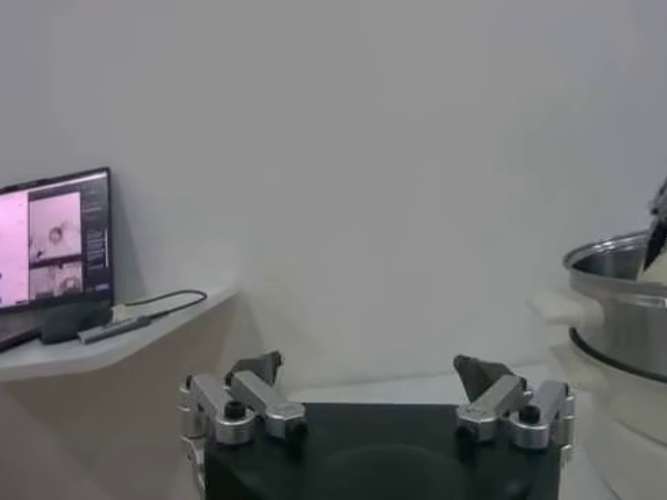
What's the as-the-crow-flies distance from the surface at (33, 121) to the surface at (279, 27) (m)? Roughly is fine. 0.52
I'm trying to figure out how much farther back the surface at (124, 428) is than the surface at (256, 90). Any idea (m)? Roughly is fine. 0.13
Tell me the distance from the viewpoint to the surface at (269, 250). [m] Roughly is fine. 0.80
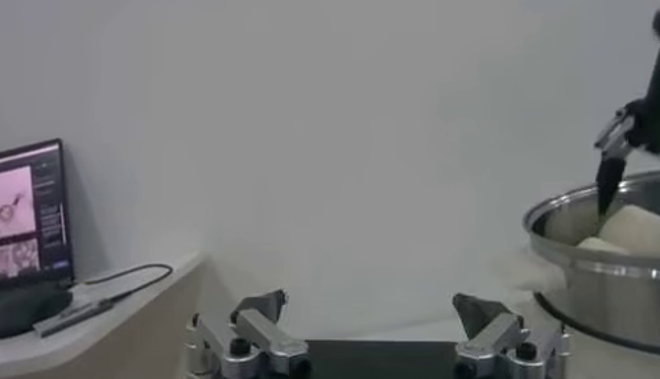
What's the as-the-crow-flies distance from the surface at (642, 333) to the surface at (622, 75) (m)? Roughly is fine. 0.50
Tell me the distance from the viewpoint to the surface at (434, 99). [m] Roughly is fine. 0.70
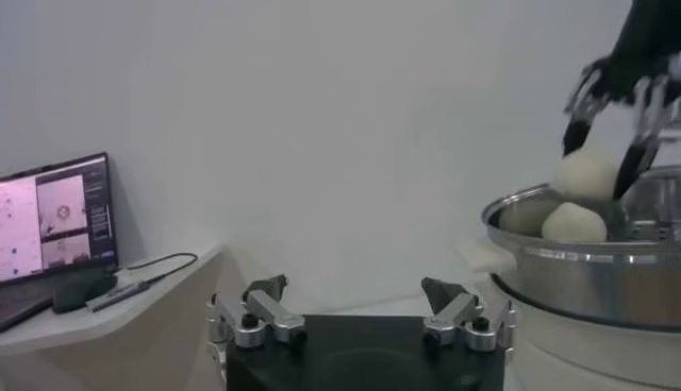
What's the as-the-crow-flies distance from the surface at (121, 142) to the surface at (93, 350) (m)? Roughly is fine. 0.51
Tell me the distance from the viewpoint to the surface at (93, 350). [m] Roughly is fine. 0.84
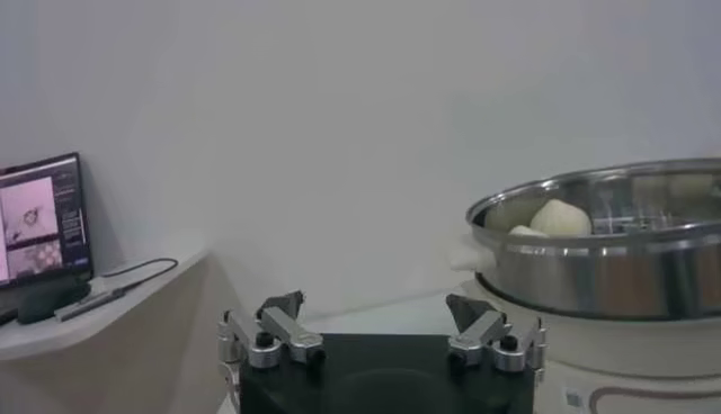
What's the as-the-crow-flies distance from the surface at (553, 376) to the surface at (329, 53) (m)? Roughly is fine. 0.63
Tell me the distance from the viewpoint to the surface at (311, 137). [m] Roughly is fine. 0.73
